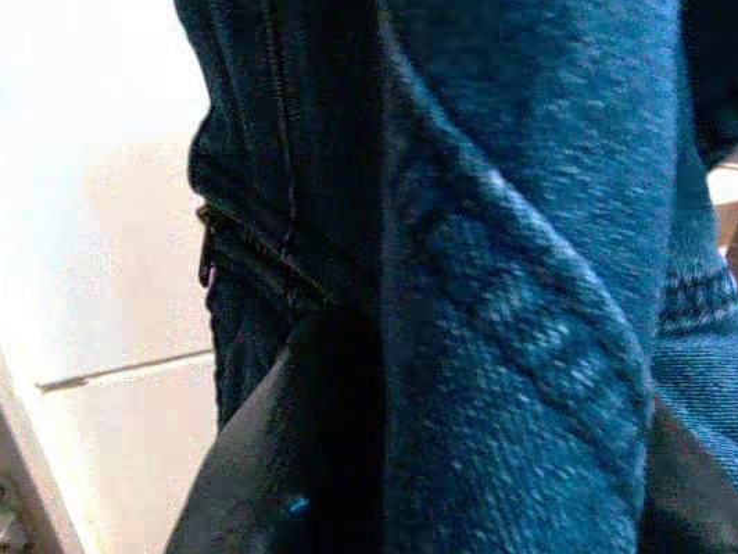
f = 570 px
Depth of the surface at (50, 345) from the viewer?
0.27 meters

When you look at this picture and think about how far things are from the camera, which would you say is nearer, the surface at (239, 52) or the surface at (85, 270)?
the surface at (239, 52)

What depth does the camera see the surface at (332, 182) at?
0.09 meters

distance from camera to the surface at (480, 172)?
0.05 meters

distance the surface at (50, 345) and the surface at (20, 310)
0.02 meters

